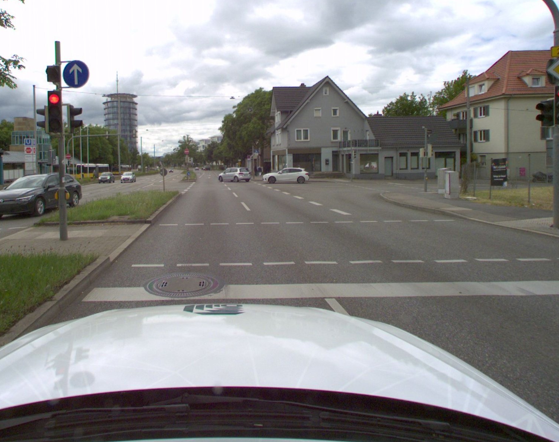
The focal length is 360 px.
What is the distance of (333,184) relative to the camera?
32780mm

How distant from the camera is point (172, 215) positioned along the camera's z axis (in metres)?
11.2

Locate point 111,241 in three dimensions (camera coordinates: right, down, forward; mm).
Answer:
(-3477, 455, 7064)

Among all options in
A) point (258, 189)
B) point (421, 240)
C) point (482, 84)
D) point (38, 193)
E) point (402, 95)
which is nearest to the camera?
point (421, 240)

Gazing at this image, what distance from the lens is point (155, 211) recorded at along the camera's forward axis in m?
11.0

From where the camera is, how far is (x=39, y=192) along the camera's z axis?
1119 centimetres

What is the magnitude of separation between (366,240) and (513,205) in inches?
320

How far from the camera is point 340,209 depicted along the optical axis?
44.4 feet

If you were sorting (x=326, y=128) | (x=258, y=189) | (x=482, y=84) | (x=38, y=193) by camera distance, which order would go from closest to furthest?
(x=38, y=193) → (x=258, y=189) → (x=326, y=128) → (x=482, y=84)

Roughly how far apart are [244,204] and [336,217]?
479 cm

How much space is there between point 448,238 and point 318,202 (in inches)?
310

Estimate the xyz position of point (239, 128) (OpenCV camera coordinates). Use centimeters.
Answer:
(-688, -1520, 5917)

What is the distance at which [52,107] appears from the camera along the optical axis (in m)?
6.62

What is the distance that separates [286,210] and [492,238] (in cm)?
597

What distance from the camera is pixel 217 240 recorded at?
768cm

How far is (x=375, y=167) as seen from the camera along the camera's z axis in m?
42.1

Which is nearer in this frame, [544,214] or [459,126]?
[544,214]

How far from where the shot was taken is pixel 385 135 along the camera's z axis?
1688 inches

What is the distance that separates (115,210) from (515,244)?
987cm

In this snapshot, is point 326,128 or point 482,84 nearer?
point 326,128

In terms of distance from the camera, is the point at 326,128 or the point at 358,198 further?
the point at 326,128

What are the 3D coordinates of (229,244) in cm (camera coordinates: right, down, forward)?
(-106, 47, 750)

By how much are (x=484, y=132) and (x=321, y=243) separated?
47.1 meters
